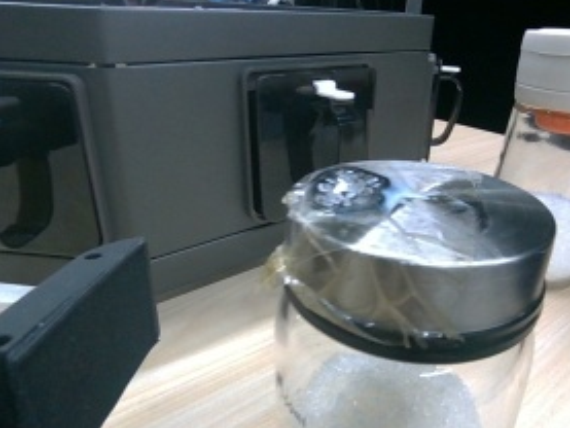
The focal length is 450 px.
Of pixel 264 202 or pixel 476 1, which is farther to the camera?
pixel 476 1

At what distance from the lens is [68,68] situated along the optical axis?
0.17 m

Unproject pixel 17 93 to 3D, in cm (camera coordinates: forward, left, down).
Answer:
(17.8, 9.9, -4.5)

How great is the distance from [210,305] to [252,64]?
124mm

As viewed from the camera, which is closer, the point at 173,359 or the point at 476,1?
the point at 173,359

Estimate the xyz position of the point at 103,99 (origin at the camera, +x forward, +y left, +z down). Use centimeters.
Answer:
(17.5, 6.7, -4.3)

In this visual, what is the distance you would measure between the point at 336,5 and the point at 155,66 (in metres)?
1.31

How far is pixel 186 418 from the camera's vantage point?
17.6cm

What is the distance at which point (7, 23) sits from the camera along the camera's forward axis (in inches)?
6.81

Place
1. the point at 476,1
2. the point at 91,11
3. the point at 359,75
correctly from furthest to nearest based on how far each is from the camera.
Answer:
the point at 476,1 → the point at 359,75 → the point at 91,11

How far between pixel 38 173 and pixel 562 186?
0.761 feet

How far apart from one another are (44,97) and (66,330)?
0.14 meters

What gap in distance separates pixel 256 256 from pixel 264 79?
0.10 m

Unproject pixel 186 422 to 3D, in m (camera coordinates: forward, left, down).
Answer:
(0.174, 0.037, 0.080)

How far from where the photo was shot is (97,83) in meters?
0.17

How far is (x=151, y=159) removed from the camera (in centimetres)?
19.2

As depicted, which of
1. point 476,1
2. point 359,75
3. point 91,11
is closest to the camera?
point 91,11

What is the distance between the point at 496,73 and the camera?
1083mm

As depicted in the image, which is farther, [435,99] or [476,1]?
[476,1]

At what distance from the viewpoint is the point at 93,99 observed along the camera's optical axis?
0.17m

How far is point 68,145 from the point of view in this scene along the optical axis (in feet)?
0.60

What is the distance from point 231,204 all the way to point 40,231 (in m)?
0.08

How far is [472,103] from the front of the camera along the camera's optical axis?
1159mm
